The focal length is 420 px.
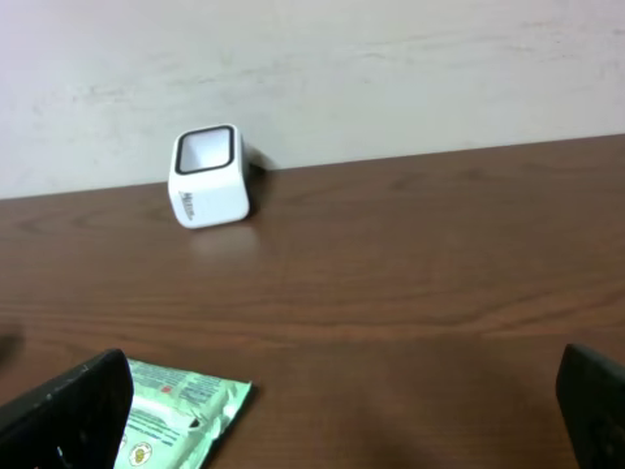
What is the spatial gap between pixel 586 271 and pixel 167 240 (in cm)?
42.8

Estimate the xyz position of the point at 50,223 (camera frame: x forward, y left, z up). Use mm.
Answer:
(608, 363, 16)

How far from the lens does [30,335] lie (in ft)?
1.31

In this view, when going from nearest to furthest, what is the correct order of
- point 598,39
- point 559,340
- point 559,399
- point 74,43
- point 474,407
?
point 559,399 → point 474,407 → point 559,340 → point 598,39 → point 74,43

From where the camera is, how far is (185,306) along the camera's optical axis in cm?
39.1

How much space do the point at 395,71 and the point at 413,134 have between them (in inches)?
3.47

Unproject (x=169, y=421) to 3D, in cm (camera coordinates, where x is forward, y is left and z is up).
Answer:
(25.2, 8.3, -10.9)

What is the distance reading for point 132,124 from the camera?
2.040ft

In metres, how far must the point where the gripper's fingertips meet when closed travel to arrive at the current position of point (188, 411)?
0.20

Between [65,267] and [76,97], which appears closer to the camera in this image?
[65,267]

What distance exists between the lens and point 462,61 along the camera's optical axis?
20.13 inches

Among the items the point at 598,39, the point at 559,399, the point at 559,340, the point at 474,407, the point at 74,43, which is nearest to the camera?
the point at 559,399

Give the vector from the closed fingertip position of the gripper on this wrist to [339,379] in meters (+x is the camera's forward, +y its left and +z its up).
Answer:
(0.195, -0.013, -0.065)

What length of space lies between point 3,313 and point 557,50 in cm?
68.0

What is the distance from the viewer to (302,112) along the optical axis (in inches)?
22.66

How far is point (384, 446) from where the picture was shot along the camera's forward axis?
244mm

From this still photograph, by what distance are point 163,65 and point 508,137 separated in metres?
0.47

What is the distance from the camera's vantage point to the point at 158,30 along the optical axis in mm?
548

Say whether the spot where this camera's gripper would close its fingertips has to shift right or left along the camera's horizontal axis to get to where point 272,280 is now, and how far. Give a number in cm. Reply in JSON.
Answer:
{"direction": "left", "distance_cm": 4.2}

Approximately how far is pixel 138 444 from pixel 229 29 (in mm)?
475

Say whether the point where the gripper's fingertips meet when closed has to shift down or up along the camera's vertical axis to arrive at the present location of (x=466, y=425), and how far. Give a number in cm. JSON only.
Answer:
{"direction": "down", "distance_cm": 7.8}

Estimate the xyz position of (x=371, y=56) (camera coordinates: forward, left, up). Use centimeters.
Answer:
(52.5, -7.5, 22.3)

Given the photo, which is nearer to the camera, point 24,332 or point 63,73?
point 24,332

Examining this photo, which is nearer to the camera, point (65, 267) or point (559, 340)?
point (559, 340)

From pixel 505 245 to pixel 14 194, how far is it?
0.75 meters

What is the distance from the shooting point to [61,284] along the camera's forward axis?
18.31 inches

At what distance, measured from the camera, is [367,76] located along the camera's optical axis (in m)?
0.54
